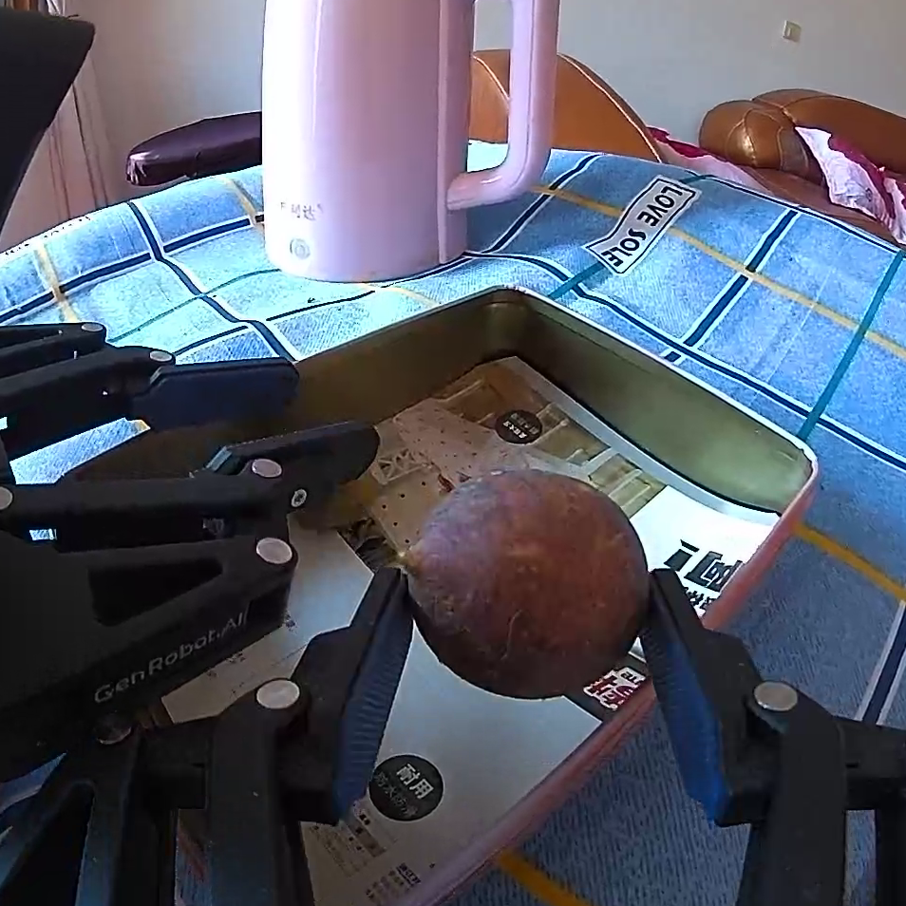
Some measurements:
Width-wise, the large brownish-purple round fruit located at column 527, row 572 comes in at 0.04 m.
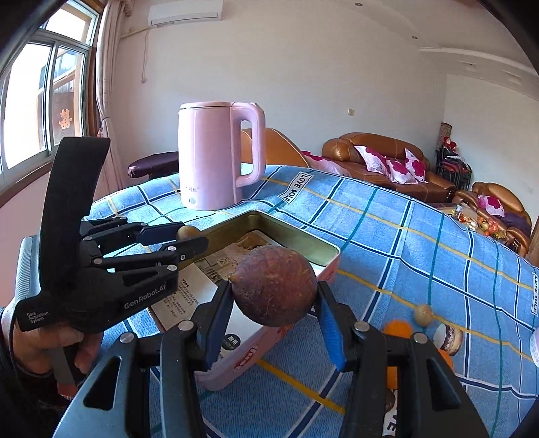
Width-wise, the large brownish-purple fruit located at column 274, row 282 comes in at 0.04 m.
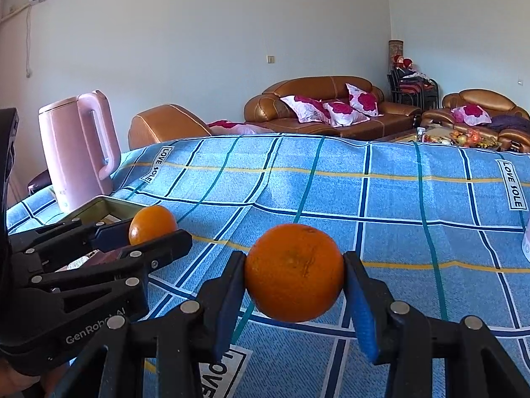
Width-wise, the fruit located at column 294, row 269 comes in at 0.04 m.
